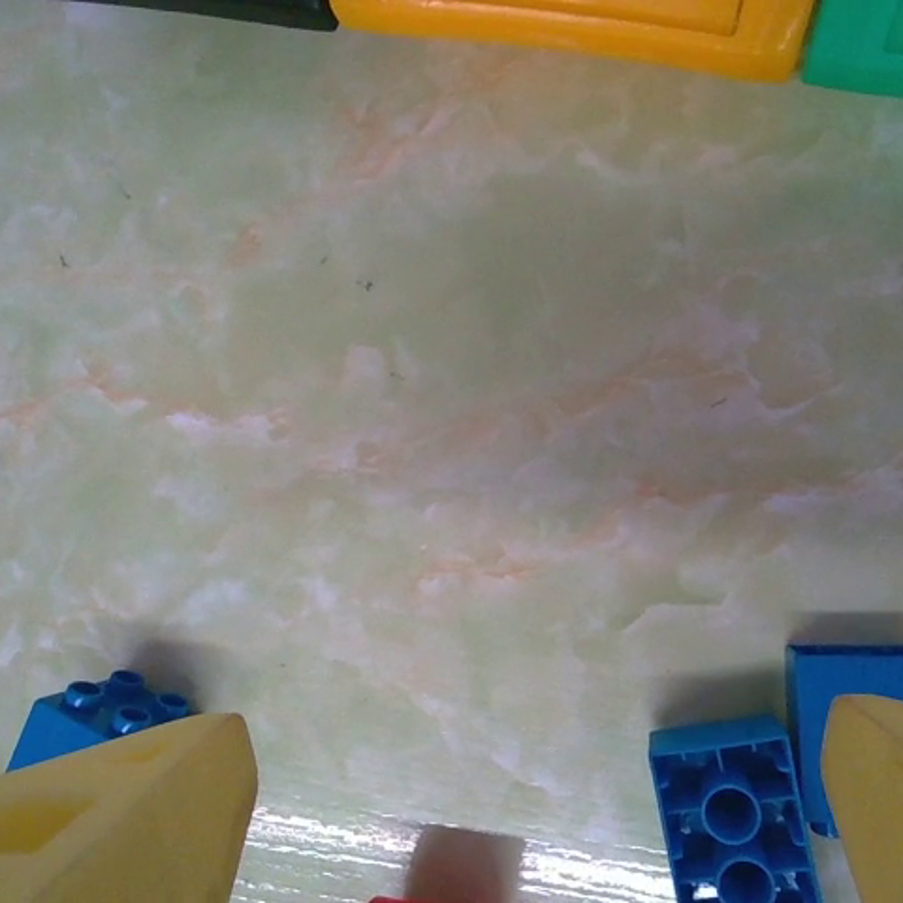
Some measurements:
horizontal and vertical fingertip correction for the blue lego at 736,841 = Right: 1.8 in, down: 3.0 in
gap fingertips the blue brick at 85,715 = 6.1 in
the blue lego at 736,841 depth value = 6.4 in
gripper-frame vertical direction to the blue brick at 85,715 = Down
